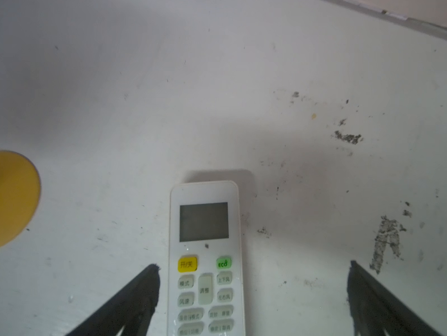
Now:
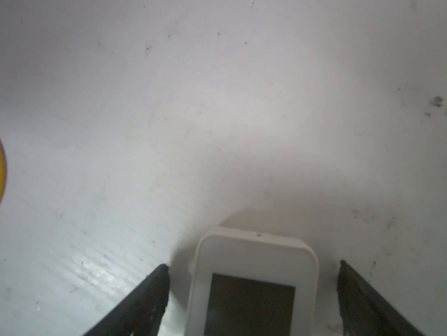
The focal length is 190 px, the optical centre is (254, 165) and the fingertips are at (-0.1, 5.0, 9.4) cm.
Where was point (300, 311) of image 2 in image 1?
[232, 215]
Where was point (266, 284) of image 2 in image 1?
[211, 204]
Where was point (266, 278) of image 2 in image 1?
[210, 201]
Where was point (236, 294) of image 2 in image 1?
[195, 214]
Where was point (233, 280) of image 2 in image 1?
[192, 206]
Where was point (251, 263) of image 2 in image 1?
[201, 195]
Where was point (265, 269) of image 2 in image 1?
[209, 196]
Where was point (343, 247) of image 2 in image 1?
[258, 184]
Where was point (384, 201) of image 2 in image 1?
[277, 152]
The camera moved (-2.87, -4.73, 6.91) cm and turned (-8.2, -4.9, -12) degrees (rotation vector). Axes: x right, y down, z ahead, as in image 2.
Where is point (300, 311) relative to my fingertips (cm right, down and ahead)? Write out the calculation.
Same point in image 1: (232, 215)
Lens distortion: small
With the camera's turn undone = (232, 215) rotated by (8.2, 4.9, 12) degrees = (242, 183)
Parallax in y = 183 - 311 = -128 px
Pixels from centre = 183 - 165 = 18 px
Depth = (focal length * move down - pixels from centre * move ahead) / parallax = (190 * (-4.73) - 18 * 6.91) / (-128) = (-898.7 - 124.38) / (-128) = -1023.08 / (-128) = 8.0 cm
Right of the camera ≈ 1.9 cm
Down from the camera ≈ 5.8 cm
Offset = (right, down, depth) - fingertips = (1.9, 5.8, 8.0) - (-0.1, 5.0, 9.4) = (2.0, 0.8, -1.4) cm
Between the fingers? yes
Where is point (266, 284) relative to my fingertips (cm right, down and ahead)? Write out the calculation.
Same point in image 1: (211, 204)
Lens distortion: small
With the camera's turn undone = (211, 204) rotated by (8.2, 4.9, 12) degrees = (224, 168)
Parallax in y = 168 - 284 = -116 px
Pixels from centre = 168 - 165 = 3 px
Depth = (focal length * move down - pixels from centre * move ahead) / parallax = (190 * (-4.73) - 3 * 6.91) / (-116) = (-898.7 - 20.73) / (-116) = -919.43 / (-116) = 7.9 cm
Right of the camera ≈ 0.5 cm
Down from the camera ≈ 4.7 cm
Offset = (right, down, depth) - fingertips = (0.5, 4.7, 7.9) - (-0.1, 5.0, 9.4) = (0.6, -0.3, -1.5) cm
Between the fingers? maybe
